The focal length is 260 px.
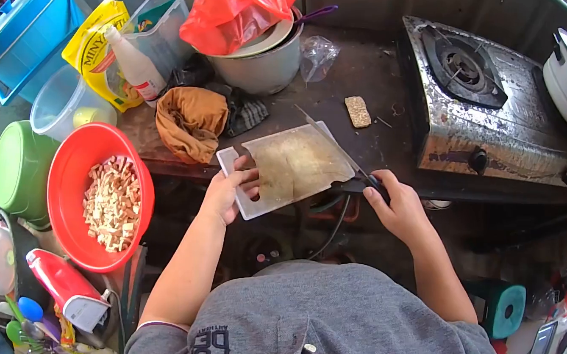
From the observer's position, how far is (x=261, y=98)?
1.905ft

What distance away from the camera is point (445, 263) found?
12.48 inches

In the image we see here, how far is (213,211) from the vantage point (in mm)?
399

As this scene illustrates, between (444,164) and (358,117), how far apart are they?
0.707 ft

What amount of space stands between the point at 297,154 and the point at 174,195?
32.50 inches

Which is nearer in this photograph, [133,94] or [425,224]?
[425,224]

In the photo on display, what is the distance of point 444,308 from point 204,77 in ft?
2.199

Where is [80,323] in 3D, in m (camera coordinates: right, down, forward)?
(-0.388, 0.306, 0.339)

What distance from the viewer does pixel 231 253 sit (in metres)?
1.284

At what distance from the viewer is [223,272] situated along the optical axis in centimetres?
122.0

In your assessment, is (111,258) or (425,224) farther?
(111,258)

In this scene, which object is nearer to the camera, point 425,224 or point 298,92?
point 425,224

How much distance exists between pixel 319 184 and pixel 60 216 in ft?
2.077

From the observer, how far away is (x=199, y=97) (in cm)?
50.0

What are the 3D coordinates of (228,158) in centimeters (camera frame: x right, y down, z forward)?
(-10.1, -3.3, 47.4)

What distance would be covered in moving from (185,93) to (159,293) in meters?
0.394

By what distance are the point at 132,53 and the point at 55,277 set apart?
1.662 feet

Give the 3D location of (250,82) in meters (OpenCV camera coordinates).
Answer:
(-0.070, -0.205, 0.539)

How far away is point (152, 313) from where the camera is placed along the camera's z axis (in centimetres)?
30.8

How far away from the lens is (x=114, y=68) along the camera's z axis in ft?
1.715

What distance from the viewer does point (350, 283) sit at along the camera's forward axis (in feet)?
0.880
